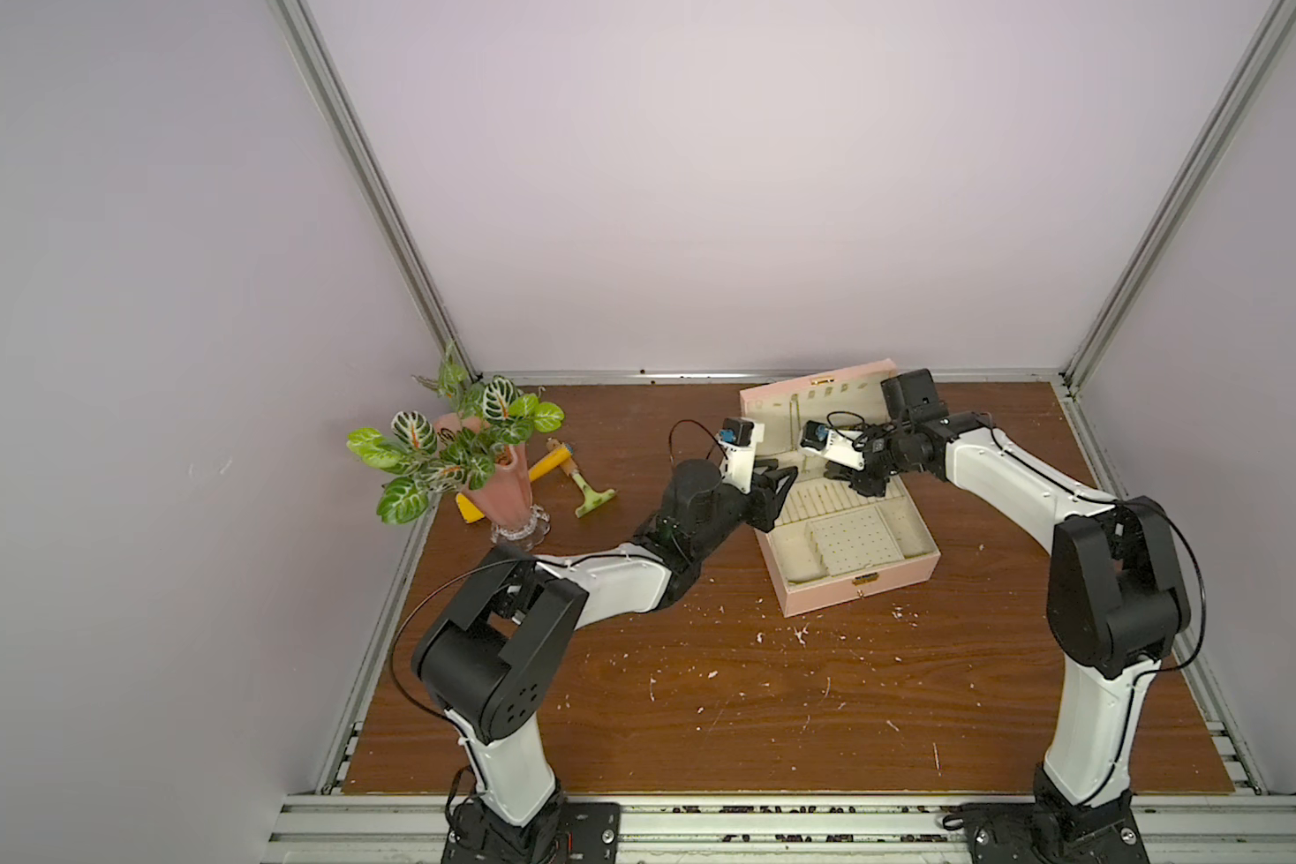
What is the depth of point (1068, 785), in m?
0.638
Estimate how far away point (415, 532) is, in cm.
108.6
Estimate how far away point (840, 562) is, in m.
0.902
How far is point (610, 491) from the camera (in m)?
1.069
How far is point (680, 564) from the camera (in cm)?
70.6
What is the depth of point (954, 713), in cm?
85.9
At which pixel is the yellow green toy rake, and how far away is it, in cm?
(592, 497), 106.6 cm
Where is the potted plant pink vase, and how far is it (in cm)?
(474, 443), 87.1 cm
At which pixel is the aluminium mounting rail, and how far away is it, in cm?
(890, 846), 75.4 cm
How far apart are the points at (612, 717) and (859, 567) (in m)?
0.389
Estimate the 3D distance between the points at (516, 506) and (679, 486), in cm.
34.7
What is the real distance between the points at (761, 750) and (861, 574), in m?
0.262
